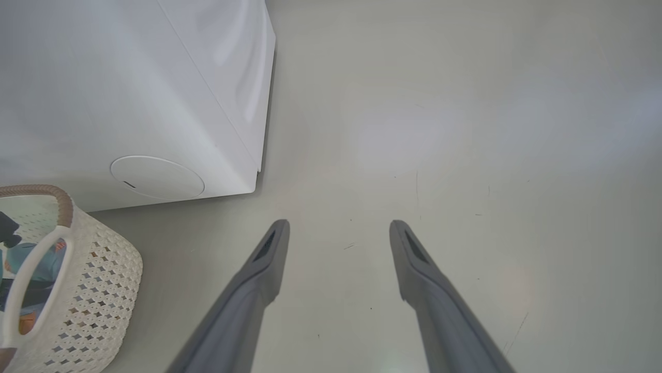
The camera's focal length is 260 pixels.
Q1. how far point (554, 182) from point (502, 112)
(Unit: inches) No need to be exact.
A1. 5 inches

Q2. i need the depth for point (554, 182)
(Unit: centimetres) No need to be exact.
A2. 32 centimetres

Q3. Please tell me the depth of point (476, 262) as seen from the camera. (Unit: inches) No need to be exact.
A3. 11 inches

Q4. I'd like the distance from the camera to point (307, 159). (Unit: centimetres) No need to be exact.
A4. 40 centimetres

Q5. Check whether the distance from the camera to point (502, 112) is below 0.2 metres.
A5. no

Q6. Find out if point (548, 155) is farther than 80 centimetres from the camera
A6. no

